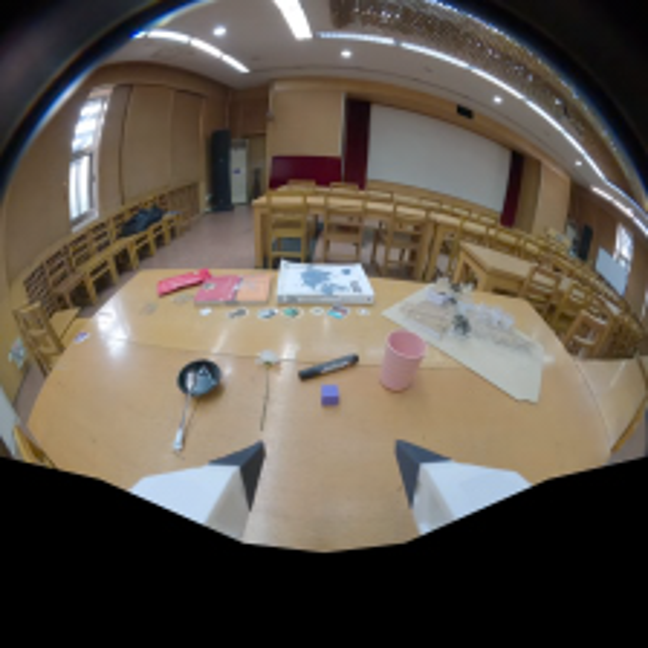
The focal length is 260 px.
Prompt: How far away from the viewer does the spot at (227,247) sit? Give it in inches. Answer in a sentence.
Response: The spot at (227,247) lies at roughly 126.4 in from the camera.

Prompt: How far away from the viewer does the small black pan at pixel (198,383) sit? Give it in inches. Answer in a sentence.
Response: The small black pan at pixel (198,383) lies at roughly 17.7 in from the camera.

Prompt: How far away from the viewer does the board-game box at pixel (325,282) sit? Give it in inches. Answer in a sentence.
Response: The board-game box at pixel (325,282) lies at roughly 31.0 in from the camera.

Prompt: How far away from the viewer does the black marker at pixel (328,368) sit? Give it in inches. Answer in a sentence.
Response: The black marker at pixel (328,368) lies at roughly 20.2 in from the camera.

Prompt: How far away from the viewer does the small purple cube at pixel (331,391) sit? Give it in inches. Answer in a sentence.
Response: The small purple cube at pixel (331,391) lies at roughly 17.7 in from the camera.

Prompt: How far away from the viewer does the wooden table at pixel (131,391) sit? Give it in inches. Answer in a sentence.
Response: The wooden table at pixel (131,391) lies at roughly 16.4 in from the camera.

